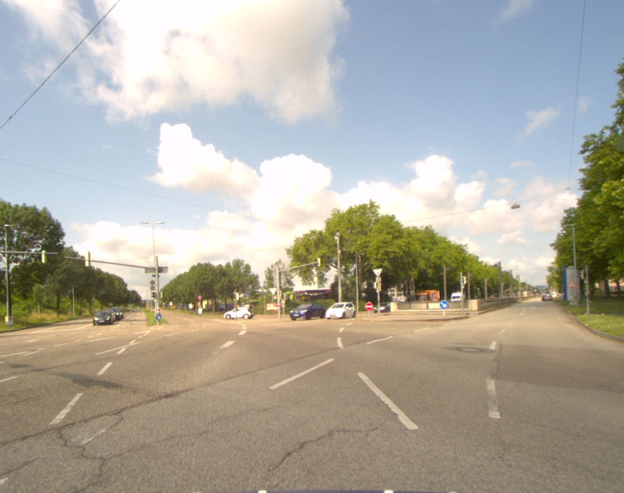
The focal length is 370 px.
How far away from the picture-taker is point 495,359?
10409mm

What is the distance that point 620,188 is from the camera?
34.0 metres

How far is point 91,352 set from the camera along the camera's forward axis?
11.2m

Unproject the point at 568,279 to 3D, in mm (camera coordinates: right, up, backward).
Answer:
(41520, -5970, -67542)

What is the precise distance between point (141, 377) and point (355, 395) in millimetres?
4380

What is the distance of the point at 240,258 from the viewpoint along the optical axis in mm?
65734

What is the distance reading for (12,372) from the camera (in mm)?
7800

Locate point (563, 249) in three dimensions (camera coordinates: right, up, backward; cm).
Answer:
(4819, -141, -8109)

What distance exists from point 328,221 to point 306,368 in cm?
5072

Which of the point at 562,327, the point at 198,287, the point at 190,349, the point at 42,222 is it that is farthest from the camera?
the point at 198,287

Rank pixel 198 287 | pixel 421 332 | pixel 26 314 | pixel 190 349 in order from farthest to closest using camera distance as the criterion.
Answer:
pixel 198 287, pixel 26 314, pixel 421 332, pixel 190 349

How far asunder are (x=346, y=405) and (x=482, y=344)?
10.4 metres

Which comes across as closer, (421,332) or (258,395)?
(258,395)

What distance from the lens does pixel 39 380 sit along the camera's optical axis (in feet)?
22.1

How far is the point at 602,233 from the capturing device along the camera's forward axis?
44797mm

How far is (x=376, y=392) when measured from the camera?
6339 mm

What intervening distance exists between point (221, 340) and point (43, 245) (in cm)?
3532

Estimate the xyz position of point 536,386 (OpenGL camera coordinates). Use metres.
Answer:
(4.02, -2.58, -7.08)

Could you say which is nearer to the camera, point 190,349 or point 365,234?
point 190,349

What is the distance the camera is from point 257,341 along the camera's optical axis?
13.5 meters

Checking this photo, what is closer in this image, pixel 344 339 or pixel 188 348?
pixel 188 348

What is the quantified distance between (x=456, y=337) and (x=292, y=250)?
1774 inches

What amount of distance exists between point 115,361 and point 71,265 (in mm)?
55678
